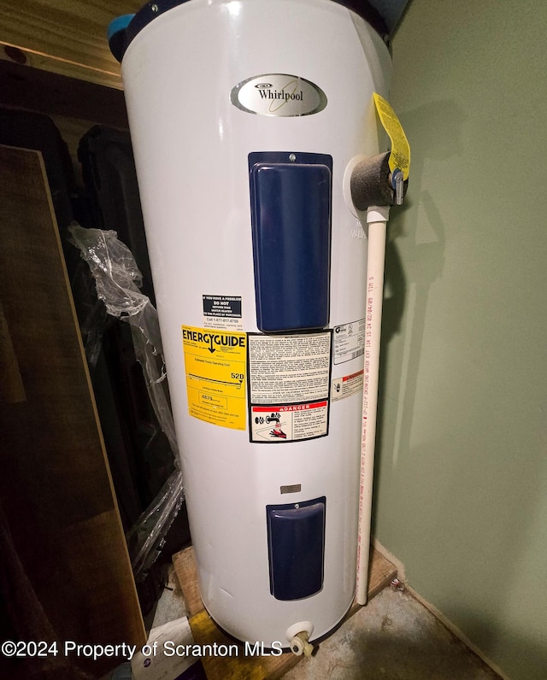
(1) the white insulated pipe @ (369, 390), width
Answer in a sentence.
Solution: For the white insulated pipe @ (369, 390), the width is 0.022 m.
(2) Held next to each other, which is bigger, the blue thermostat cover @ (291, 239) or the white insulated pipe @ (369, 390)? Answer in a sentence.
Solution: Of the blue thermostat cover @ (291, 239) and the white insulated pipe @ (369, 390), the object with the longer maximum extent is the white insulated pipe.
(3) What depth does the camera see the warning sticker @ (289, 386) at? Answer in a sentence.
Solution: The camera is separated from the warning sticker @ (289, 386) by 0.753 m.
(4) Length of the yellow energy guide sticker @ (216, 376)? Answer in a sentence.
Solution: Measured along its longest side, the yellow energy guide sticker @ (216, 376) is about 0.202 m.
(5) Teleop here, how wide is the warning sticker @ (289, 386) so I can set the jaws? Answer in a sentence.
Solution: To fit around the warning sticker @ (289, 386), the fingers should spread 0.161 m.
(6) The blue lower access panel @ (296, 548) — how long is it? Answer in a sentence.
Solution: The span of the blue lower access panel @ (296, 548) along its longest direction is 0.217 m.
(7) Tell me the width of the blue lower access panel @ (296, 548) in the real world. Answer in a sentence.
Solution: From the image, the width of the blue lower access panel @ (296, 548) is estimated at 0.127 m.
